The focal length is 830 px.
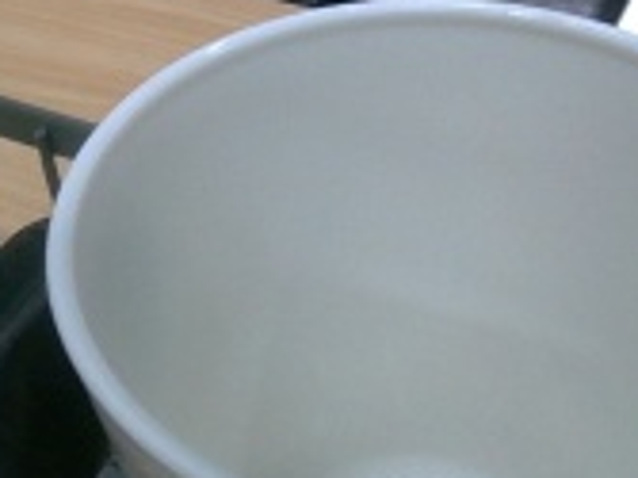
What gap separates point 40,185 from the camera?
12.48 inches

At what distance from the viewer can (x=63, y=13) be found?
1.382 feet

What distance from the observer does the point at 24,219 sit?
0.993ft

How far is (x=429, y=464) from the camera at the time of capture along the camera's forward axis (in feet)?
0.47

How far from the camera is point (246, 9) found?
42.2 cm

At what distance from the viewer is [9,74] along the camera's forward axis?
37.8cm

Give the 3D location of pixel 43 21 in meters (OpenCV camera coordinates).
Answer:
(-0.137, -0.109, 0.414)

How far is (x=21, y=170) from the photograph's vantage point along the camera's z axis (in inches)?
12.77

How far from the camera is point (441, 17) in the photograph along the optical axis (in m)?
0.09

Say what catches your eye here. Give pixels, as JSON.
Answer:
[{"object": "cup", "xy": [456, 338]}]

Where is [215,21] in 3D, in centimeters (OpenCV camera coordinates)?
(-5.1, -10.9, 41.3)
